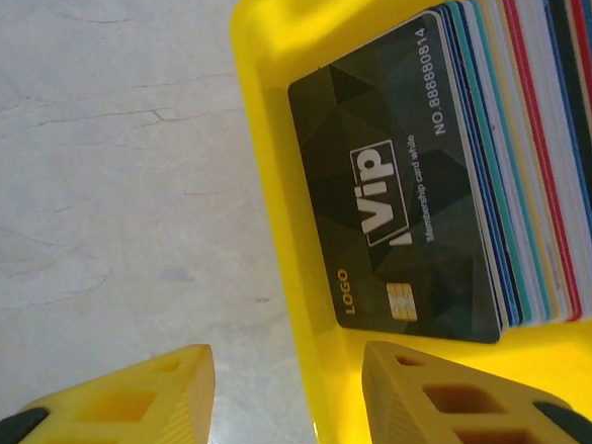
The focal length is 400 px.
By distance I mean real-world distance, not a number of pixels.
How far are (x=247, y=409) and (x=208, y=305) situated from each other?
4.1cm

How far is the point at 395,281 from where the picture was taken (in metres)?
0.115

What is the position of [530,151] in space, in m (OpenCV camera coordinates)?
(0.054, -0.016, 0.093)

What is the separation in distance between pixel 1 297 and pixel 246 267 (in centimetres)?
10.1

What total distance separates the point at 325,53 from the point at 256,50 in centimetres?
2.2

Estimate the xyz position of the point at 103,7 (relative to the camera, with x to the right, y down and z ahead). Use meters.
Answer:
(-0.071, -0.079, 0.141)

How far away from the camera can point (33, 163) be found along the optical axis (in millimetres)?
148

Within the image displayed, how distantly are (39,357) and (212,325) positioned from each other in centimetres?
7.3

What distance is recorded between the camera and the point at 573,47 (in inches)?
3.60

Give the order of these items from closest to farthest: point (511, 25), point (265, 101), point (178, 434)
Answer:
point (178, 434)
point (511, 25)
point (265, 101)

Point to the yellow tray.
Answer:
(265, 32)

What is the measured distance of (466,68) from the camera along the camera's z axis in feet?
0.305

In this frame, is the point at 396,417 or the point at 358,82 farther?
the point at 358,82

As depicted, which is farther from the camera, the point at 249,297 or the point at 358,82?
the point at 249,297

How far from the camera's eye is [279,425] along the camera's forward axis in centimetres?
14.6

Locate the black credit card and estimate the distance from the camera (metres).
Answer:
[402,189], 0.107 metres

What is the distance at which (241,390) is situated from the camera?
14.6 centimetres

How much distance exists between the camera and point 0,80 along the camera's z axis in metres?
0.147

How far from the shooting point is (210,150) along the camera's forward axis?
14.1 centimetres
